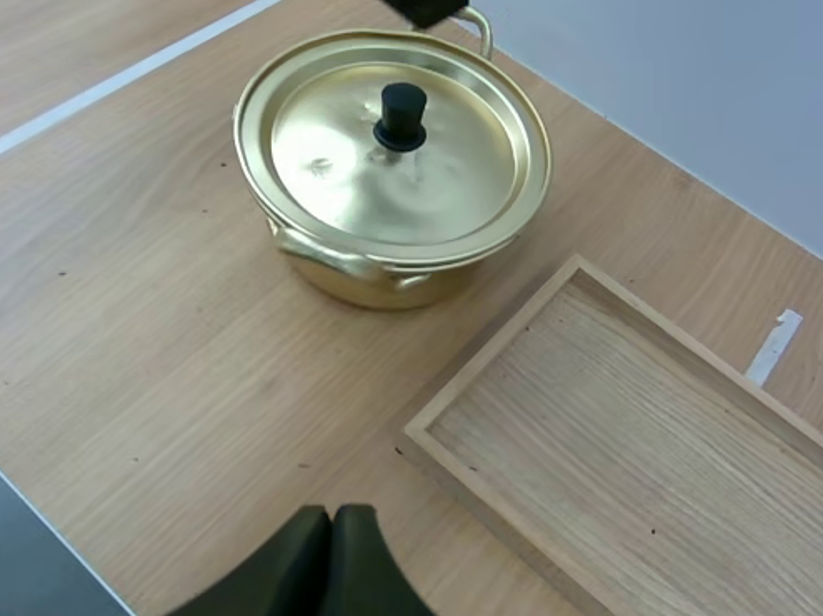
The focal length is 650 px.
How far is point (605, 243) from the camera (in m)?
0.43
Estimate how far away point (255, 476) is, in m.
0.32
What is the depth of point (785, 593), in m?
0.32
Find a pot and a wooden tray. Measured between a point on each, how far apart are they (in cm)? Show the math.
Pot: at (395, 157), depth ≈ 33.4 cm
Wooden tray: at (758, 568), depth ≈ 32.5 cm
Gap in the image plane ≈ 28.0 cm
Depth gap = 33.4 - 32.5 = 0.9 cm
Straight-line distance = √(gap in the image plane² + depth gap²) = √(28.0² + 0.9²) = 28.0 cm
